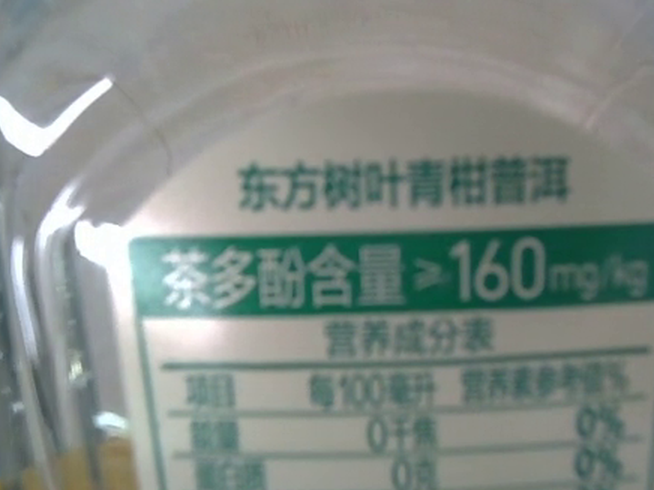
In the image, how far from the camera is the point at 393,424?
0.04m

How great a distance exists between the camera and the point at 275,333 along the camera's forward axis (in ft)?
0.13

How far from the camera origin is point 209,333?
0.04m

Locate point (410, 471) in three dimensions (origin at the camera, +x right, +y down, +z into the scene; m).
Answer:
(0.006, 0.015, 0.039)

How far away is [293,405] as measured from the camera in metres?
0.04

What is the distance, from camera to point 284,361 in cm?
4.0

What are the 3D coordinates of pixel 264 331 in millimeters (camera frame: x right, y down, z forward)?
(-4, 6, 40)

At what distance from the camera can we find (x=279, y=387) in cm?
4.0

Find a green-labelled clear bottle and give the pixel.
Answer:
[398, 316]

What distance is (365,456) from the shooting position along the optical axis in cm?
4.0

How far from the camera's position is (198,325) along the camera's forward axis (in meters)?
0.04
